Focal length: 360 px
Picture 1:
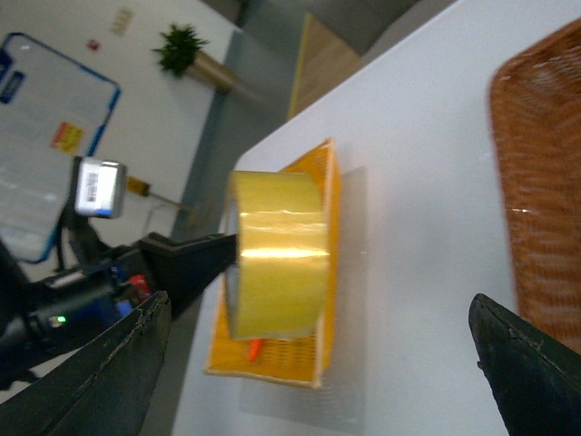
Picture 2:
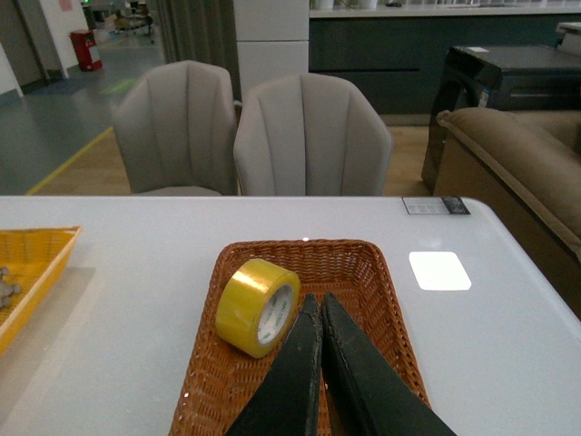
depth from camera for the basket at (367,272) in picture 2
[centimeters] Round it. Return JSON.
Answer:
{"estimate_cm": 55}
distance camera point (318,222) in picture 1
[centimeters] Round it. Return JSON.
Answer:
{"estimate_cm": 21}
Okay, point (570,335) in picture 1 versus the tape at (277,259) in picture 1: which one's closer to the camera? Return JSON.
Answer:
{"estimate": "tape at (277,259) in picture 1"}
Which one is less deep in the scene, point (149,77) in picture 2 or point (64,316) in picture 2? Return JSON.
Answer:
{"estimate": "point (64,316) in picture 2"}
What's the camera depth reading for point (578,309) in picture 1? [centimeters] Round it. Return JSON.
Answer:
{"estimate_cm": 29}
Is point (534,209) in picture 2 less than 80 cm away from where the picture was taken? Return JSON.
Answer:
{"estimate": false}
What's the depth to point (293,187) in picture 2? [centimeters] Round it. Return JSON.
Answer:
{"estimate_cm": 118}
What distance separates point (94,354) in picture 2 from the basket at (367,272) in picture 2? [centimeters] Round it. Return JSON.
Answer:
{"estimate_cm": 40}
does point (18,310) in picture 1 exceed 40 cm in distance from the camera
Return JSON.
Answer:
{"estimate": false}
